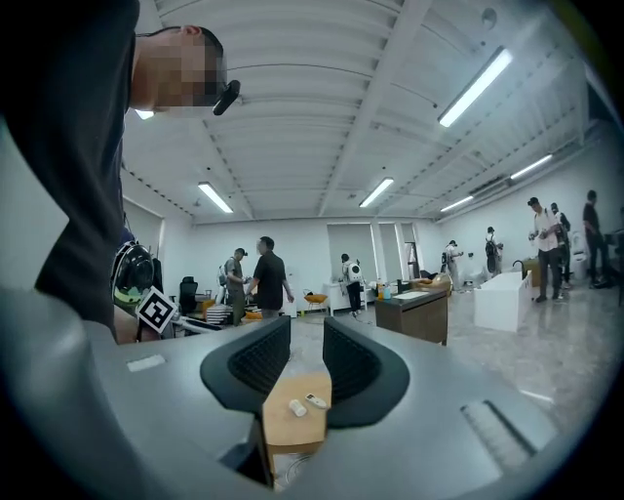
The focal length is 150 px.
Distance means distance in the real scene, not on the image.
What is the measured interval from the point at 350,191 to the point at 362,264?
221.1 cm

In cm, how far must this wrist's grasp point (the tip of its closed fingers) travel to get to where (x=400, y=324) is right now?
156.5

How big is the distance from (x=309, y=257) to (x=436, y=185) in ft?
12.659

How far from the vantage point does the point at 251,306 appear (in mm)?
3391

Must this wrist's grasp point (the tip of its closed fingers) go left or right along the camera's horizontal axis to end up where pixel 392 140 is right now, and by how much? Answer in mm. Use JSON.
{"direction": "right", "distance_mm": 1231}

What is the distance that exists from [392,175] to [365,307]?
3.182 m

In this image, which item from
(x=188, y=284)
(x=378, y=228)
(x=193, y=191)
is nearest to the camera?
(x=193, y=191)

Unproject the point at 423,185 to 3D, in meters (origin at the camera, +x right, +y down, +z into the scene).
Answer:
(2.763, -1.473, 2.916)

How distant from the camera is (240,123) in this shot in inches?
54.35

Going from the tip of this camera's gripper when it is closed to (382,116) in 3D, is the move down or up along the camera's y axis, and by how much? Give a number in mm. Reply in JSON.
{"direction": "up", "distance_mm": 1656}

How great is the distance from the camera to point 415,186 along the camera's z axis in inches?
108.86

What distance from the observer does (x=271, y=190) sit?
9.874 feet

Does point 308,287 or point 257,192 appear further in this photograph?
point 308,287

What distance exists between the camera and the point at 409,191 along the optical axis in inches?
117.39

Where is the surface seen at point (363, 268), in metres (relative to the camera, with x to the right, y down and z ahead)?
(1.623, 0.683, 4.320)

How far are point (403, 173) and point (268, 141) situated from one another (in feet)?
8.546

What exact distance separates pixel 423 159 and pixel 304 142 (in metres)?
2.177

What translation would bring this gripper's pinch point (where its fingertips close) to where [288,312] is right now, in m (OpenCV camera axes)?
(-0.539, 1.630, 3.372)

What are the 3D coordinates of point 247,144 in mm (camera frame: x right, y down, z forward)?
(-870, -1409, 1720)

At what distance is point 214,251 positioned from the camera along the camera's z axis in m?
3.744

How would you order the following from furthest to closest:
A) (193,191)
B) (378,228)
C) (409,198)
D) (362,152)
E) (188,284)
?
(378,228), (409,198), (188,284), (193,191), (362,152)

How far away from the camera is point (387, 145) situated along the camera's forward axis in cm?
185.5

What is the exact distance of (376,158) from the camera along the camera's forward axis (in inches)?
85.94

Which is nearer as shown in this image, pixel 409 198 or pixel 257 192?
pixel 257 192

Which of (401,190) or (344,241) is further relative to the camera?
(344,241)

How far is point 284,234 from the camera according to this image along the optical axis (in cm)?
412.9

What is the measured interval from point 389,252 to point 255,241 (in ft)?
13.860
